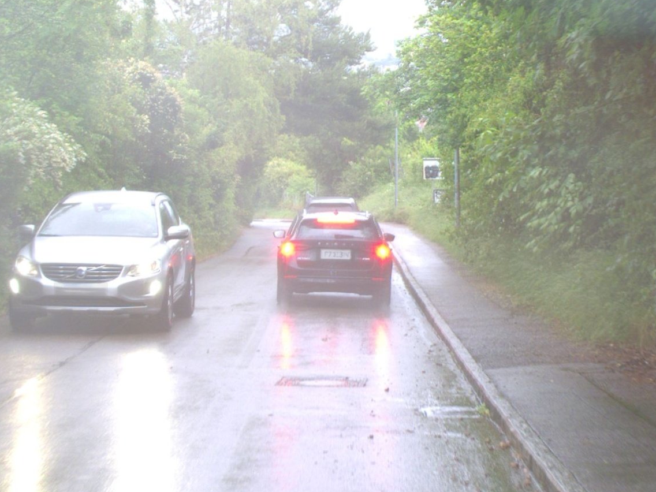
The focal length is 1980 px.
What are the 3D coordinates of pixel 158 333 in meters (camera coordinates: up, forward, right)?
(-1.04, 23.75, -2.03)

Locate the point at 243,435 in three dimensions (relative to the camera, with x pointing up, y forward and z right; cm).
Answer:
(-133, 1403, -60)

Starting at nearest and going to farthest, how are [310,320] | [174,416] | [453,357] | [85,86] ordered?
[174,416] < [453,357] < [310,320] < [85,86]

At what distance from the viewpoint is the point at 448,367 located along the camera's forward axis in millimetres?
19919

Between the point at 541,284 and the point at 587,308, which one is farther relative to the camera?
the point at 541,284

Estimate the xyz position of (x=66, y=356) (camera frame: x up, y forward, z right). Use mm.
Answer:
(-1119, 20358, -2687)

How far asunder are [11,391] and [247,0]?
43726mm

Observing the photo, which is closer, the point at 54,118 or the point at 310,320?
the point at 54,118

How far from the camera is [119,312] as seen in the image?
22.9m

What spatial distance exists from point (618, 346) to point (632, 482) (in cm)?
1016

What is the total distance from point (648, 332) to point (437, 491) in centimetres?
891

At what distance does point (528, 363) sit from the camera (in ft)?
62.3

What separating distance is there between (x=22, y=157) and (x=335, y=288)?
18.1 ft

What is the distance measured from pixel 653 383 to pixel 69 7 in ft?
55.9

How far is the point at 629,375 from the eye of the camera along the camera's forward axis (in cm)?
1717

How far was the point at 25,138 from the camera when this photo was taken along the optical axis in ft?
88.0

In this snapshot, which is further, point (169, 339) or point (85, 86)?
point (85, 86)

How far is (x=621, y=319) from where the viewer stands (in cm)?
2027

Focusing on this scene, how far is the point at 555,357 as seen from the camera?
19802 millimetres

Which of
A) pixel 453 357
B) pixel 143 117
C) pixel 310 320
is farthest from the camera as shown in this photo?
pixel 143 117

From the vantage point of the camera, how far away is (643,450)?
474 inches

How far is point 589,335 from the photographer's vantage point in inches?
853

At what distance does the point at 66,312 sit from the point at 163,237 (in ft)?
8.03
